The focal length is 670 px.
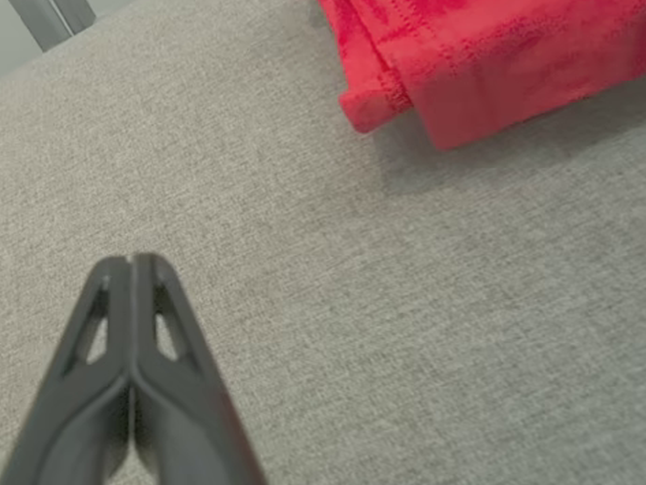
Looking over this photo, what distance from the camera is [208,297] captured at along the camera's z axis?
0.704ft

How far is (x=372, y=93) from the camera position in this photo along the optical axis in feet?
0.65

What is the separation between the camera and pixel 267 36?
30.7 centimetres

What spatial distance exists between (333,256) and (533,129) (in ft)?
0.23

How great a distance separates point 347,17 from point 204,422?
205 millimetres

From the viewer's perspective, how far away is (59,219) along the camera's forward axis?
260 millimetres

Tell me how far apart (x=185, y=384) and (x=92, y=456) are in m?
0.01

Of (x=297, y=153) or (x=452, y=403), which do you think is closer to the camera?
(x=452, y=403)

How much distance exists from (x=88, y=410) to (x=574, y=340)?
0.14m

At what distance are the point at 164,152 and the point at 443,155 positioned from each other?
0.11 meters

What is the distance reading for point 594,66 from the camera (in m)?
0.20

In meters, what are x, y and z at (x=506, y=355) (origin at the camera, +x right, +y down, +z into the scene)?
(0.042, 0.027, 0.185)

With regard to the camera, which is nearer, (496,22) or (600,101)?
(496,22)

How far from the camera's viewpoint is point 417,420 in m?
0.18

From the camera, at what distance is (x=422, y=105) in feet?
0.65

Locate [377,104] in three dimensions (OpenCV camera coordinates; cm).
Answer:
(1.4, -3.8, 19.9)

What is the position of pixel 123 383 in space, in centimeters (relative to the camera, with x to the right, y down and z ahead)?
(-2.3, 1.7, 7.6)

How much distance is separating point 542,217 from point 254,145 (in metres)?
0.10

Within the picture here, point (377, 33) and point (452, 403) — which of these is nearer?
point (452, 403)

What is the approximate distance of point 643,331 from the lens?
0.598 ft

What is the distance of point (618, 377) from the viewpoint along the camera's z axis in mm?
176
